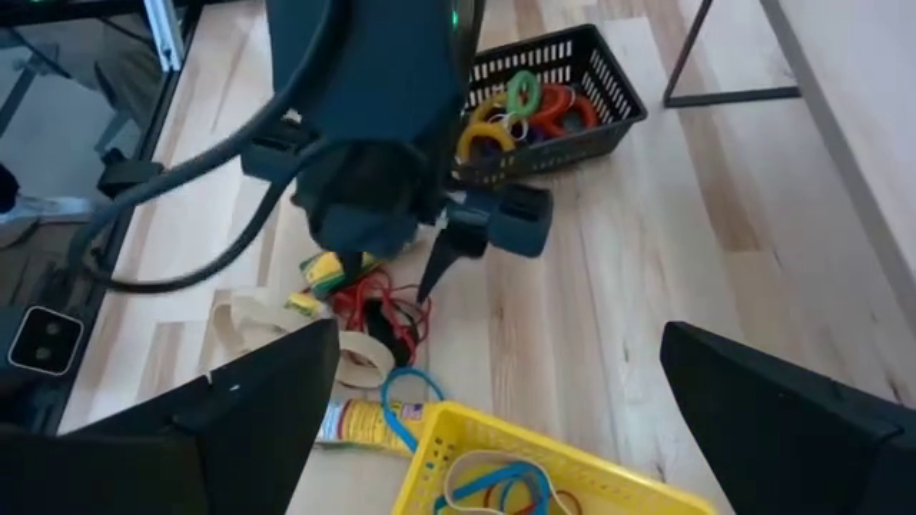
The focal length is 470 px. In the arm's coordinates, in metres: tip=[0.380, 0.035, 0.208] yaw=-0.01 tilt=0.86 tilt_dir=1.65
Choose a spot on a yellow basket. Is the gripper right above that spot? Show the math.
Yellow basket: pixel (611, 491)
Spot straight below the gripper: (508, 436)
Offset right in the image ≈ 0.056 m
Offset up in the image ≈ -0.025 m
Image right, in the arm's axes = (cos(yaw), sin(yaw)) = (cos(-0.01), sin(-0.01)) = (1.000, -0.010)
Image up, in the arm's axes = (-sin(yaw), cos(yaw)) = (0.010, 1.000)
Move = offset right * image right + offset up * image up = 0.056 * (1.000, -0.010) + (-0.025) * (0.010, 1.000) = (0.056, -0.026) m
New position = tip + move = (0.380, 0.035) + (0.056, -0.026) = (0.436, 0.009) m
Distance to move = sqrt(0.056^2 + (-0.026)^2) = 0.062 m
Lined up (within 0.02 m)? 0.062 >= 0.02, so no
